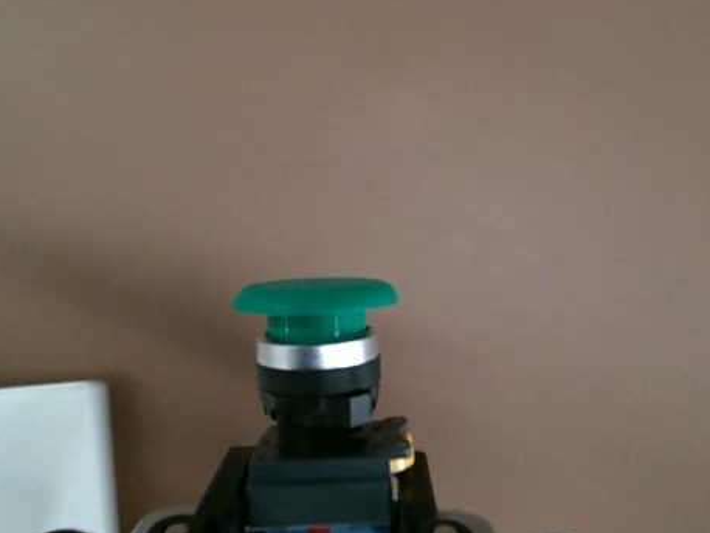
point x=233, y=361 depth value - 374 millimetres.
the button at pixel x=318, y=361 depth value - 133 millimetres.
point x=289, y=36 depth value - 370 millimetres.
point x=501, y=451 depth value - 366 millimetres.
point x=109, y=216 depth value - 376 millimetres.
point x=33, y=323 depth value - 379 millimetres.
